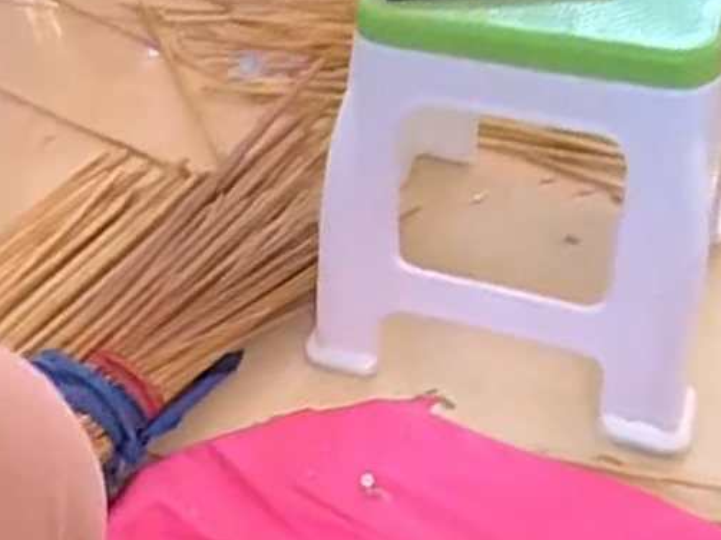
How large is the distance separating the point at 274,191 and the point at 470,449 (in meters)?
0.313

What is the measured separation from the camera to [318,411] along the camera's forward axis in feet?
2.938

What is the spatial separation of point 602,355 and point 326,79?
492 mm

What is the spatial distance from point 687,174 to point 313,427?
14.05 inches

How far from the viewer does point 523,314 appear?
0.838m

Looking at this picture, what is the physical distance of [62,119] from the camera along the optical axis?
1.226m

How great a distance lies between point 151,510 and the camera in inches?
31.70

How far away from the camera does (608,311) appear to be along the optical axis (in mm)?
801

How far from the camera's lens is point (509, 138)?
1164mm

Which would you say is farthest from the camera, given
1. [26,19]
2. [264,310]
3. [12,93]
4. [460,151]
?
[26,19]

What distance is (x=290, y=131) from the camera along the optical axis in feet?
3.622

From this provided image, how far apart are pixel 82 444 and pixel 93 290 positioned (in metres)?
0.657

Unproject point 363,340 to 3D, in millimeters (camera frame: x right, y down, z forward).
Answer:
(2, 59, 915)

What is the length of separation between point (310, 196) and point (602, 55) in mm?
376

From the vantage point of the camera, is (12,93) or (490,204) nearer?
(490,204)

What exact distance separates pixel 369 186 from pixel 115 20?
2.226ft

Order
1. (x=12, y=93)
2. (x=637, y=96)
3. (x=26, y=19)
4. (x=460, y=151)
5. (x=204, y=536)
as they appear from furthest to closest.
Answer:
(x=26, y=19)
(x=12, y=93)
(x=460, y=151)
(x=204, y=536)
(x=637, y=96)

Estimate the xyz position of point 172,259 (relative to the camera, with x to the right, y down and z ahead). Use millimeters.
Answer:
(-167, -9, 950)

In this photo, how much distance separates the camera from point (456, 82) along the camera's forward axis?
2.406ft

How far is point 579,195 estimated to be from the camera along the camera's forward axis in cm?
109.6

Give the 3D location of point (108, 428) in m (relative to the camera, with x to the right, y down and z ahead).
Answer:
(-0.190, 0.120, 0.805)

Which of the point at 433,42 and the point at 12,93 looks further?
the point at 12,93

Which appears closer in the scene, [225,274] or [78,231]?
[225,274]
